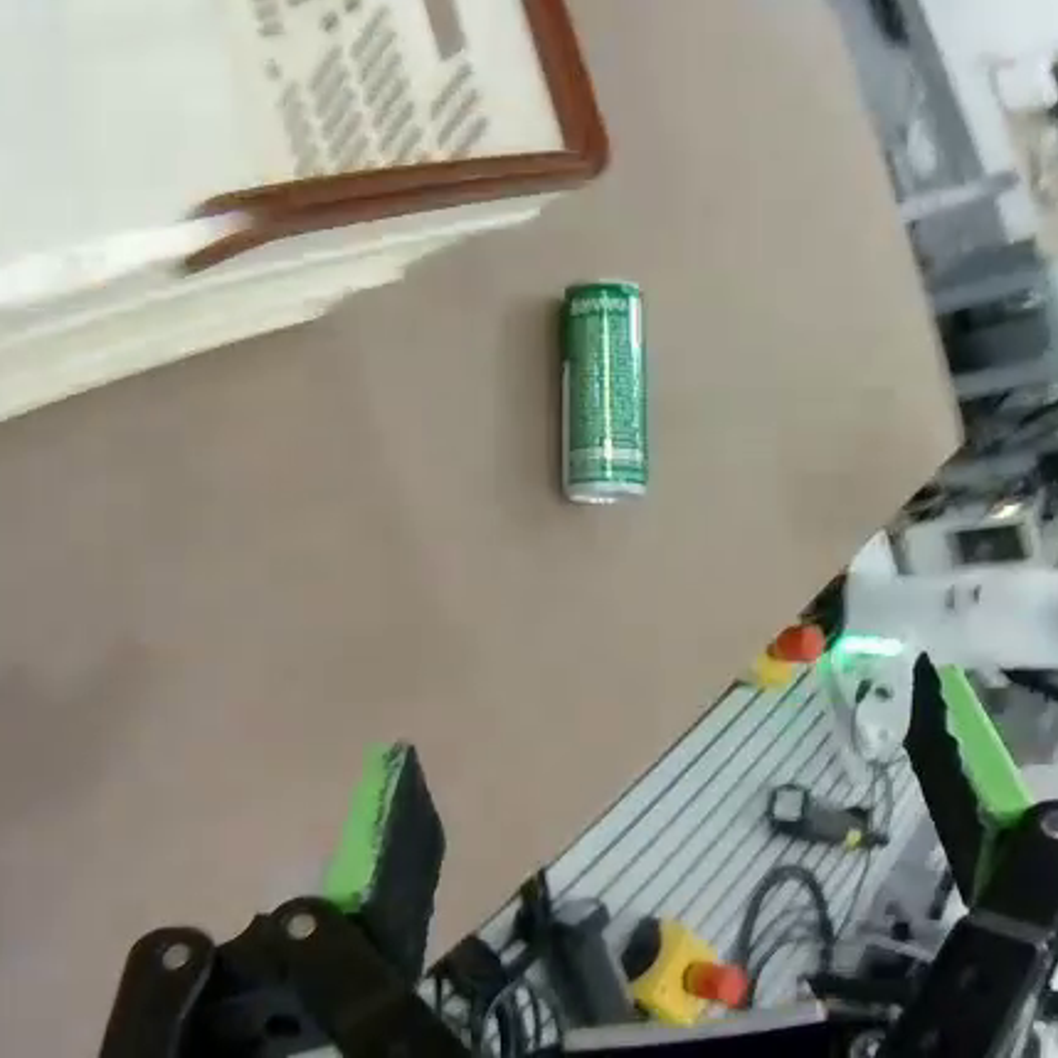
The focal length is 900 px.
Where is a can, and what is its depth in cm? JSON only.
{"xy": [602, 390], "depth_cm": 52.8}
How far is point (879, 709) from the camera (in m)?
1.002
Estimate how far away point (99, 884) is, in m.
0.318
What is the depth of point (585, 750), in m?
0.540
